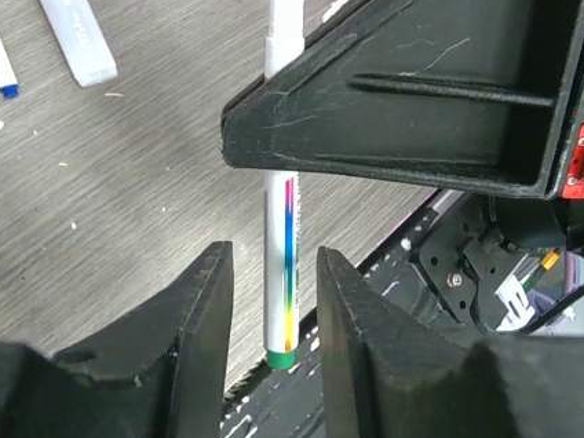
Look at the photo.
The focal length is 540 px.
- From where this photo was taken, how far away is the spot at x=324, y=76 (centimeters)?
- Estimated at 13.1 centimeters.
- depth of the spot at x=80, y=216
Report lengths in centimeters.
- Around 28.7 centimeters.
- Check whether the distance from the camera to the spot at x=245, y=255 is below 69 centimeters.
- Yes.
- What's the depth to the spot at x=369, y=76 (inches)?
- Somewhere near 5.2 inches.
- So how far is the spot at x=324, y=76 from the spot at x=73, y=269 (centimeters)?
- My estimate is 20.6 centimeters.
